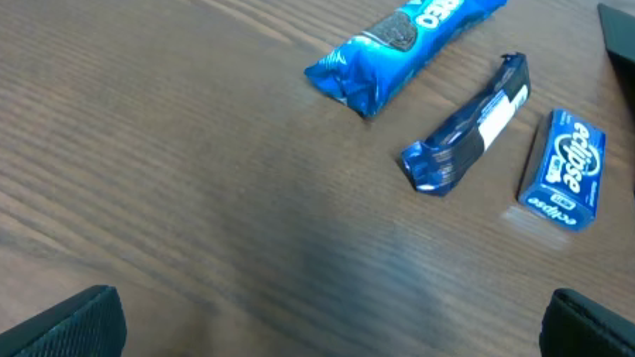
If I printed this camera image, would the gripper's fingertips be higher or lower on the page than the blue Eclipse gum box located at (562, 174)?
Lower

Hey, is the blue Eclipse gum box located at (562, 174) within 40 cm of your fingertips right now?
Yes

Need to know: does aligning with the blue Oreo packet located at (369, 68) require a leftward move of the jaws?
No

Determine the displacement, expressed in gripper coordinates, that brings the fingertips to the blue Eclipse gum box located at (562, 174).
Right: 13.7 cm, down: 5.8 cm, forward: 16.4 cm

